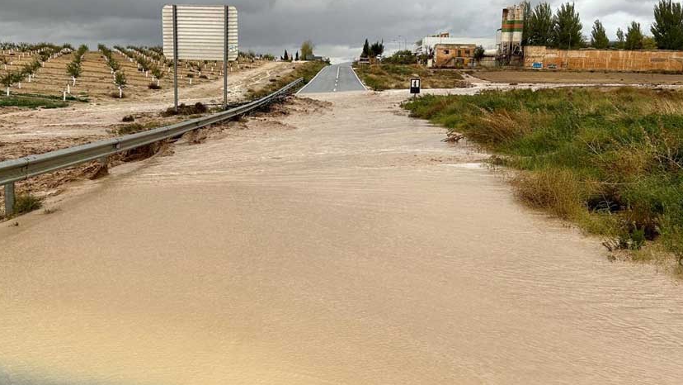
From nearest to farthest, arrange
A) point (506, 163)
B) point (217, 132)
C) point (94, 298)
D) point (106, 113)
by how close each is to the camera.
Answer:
point (94, 298) → point (506, 163) → point (217, 132) → point (106, 113)

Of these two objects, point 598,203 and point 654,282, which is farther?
point 598,203

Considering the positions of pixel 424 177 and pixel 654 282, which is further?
pixel 424 177

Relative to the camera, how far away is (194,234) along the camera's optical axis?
6.90 meters

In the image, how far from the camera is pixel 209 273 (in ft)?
18.3

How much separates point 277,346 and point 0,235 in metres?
4.30

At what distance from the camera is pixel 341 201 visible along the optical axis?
8935mm

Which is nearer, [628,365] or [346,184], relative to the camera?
[628,365]

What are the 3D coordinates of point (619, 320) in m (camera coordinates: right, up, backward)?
(2.06, -0.95, -4.81)

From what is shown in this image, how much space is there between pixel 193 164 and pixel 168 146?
129 inches

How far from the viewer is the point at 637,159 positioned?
395 inches

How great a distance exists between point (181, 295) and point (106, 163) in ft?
25.4

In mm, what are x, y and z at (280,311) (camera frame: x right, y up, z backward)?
(-454, -874, -4707)

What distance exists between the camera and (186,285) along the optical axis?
5.25 metres

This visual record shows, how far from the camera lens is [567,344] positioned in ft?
14.2

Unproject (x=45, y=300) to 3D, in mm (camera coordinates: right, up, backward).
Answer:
(-2267, -823, -4866)

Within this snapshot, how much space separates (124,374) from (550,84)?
2216 inches

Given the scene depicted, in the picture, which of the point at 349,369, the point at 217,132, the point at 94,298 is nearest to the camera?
the point at 349,369

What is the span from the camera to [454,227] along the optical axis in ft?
24.7

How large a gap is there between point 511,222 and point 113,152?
722 cm

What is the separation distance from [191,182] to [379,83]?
50.3 meters

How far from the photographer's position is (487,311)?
192 inches

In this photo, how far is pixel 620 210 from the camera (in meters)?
8.61
